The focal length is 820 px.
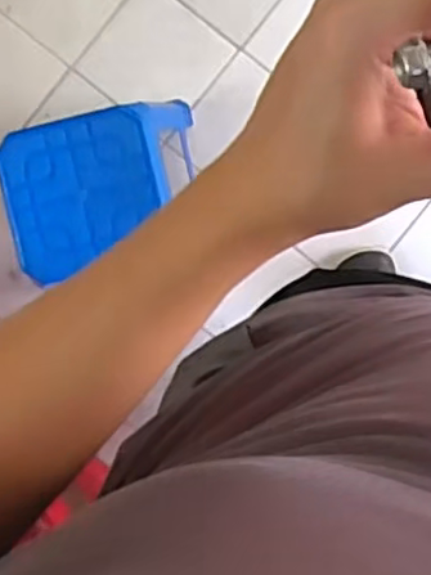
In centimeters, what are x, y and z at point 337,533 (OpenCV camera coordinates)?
(2.7, 5.2, 18.0)

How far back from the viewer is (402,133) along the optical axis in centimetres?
26.5

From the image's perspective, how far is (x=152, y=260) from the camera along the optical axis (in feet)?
0.999

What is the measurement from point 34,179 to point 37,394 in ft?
2.822

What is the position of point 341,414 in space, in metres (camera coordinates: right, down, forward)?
(0.043, 0.043, 0.282)

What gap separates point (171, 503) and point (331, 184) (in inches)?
4.78

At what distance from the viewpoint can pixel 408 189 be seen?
0.886 feet

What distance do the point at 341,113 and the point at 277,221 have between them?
4.7 centimetres

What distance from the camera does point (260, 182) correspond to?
0.962 feet

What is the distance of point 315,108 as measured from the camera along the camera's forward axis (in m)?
0.270

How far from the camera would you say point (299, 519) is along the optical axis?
0.605ft

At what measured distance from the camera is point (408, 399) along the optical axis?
28.3cm

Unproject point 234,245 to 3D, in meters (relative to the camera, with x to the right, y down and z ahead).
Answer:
(0.007, -0.016, 0.297)

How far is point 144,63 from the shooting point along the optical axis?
1363 millimetres

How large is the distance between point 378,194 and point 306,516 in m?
0.123

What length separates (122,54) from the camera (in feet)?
4.457
